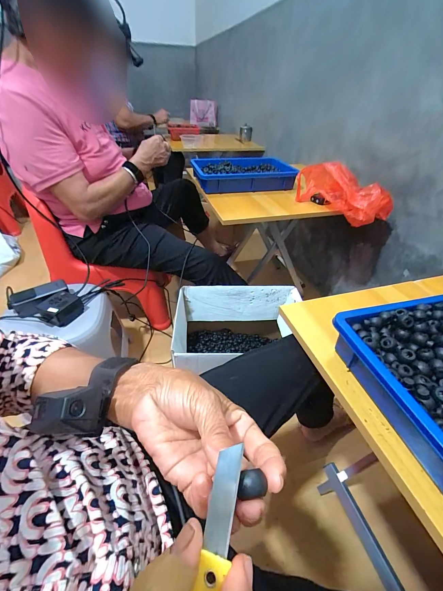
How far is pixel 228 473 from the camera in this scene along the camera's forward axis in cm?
13.0

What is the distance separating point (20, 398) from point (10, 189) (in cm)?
193.2

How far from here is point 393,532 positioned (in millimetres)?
601

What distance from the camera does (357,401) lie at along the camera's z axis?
30.7cm

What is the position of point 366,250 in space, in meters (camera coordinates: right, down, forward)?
(0.608, -0.189, 1.063)

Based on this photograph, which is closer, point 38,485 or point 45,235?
point 38,485

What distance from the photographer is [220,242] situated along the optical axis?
5.185 ft

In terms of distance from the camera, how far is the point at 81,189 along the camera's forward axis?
69.3cm

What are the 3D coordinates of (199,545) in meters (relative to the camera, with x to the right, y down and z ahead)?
(-0.010, 0.115, 0.117)

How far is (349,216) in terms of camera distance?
759mm

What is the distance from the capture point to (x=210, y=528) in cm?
12.2

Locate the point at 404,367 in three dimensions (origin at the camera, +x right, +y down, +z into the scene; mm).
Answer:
(209, 82, 289)

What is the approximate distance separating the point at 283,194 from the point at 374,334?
75.0 cm

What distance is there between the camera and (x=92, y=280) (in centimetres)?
88.1

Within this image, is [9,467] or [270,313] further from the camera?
[270,313]

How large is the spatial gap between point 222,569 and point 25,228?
2.18 meters

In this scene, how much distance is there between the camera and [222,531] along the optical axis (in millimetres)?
121

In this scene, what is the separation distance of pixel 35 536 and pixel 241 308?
73.3cm

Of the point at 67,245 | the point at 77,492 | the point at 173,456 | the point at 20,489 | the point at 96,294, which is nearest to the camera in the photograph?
the point at 173,456

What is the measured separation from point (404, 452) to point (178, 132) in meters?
1.90

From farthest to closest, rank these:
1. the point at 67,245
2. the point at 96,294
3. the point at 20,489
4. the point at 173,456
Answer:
1. the point at 67,245
2. the point at 96,294
3. the point at 20,489
4. the point at 173,456

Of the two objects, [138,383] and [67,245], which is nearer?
[138,383]

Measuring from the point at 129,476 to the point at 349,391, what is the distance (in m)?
0.28
